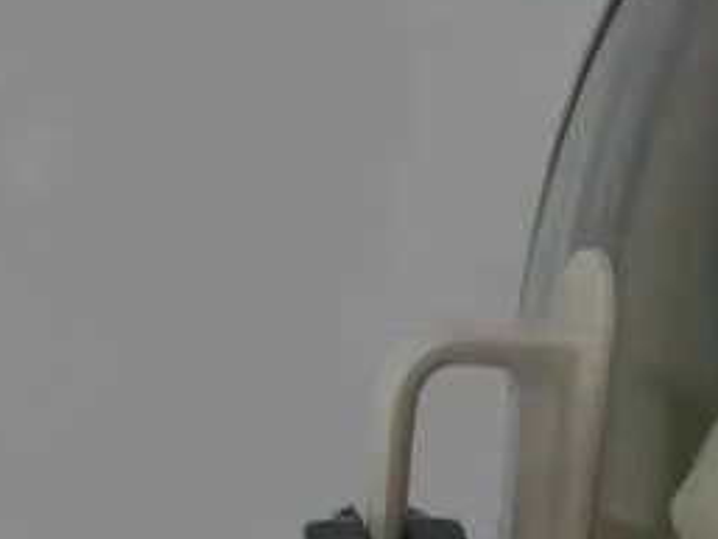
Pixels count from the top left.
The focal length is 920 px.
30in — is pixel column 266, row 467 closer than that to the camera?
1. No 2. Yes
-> 2.
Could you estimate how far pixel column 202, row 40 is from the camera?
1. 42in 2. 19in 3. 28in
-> 2.
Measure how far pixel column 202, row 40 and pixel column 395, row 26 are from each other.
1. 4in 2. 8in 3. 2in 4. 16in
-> 1.
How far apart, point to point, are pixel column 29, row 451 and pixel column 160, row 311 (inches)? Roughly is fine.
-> 4in
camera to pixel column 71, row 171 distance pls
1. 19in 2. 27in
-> 1.
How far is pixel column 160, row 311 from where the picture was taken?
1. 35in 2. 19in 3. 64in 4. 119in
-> 2.
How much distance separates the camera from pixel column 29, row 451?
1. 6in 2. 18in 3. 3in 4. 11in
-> 2.
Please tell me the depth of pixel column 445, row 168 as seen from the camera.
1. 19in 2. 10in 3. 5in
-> 1.
